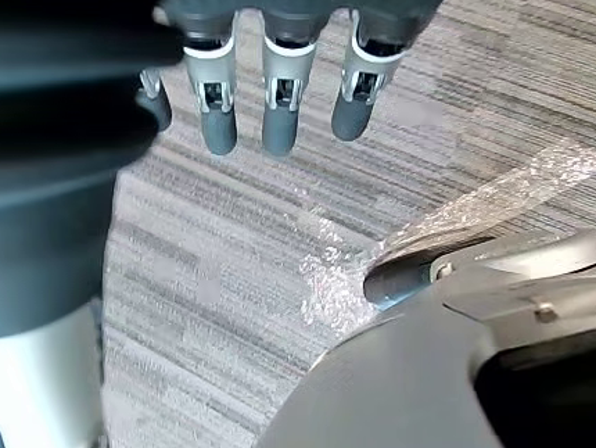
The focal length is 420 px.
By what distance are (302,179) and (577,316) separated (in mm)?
450

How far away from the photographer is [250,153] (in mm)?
615

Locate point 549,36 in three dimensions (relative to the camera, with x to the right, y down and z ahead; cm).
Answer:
(31.7, -23.6, 58.5)

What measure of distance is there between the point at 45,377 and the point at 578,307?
196mm

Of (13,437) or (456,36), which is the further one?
(456,36)

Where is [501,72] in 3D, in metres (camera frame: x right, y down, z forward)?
(0.259, -0.193, 0.586)

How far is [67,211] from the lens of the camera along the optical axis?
0.062 m

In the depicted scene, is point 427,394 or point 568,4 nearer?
point 427,394

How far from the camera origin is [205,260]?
2.014 ft

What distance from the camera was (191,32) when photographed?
0.381ft

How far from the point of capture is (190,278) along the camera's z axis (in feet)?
2.019

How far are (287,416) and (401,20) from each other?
0.117 metres

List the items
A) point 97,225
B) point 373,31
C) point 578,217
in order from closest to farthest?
point 97,225 < point 373,31 < point 578,217

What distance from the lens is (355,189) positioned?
595 millimetres

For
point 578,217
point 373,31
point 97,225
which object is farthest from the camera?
point 578,217

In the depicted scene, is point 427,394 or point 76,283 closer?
point 76,283

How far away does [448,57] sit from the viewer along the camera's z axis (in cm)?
59.5

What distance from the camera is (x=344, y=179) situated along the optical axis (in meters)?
0.598

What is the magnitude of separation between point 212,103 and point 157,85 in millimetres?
20

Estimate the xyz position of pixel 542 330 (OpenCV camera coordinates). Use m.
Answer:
(0.094, 0.042, 0.171)

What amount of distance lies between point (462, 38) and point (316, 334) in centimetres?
44.1

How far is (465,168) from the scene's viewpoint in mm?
580

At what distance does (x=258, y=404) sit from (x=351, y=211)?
30.7 cm
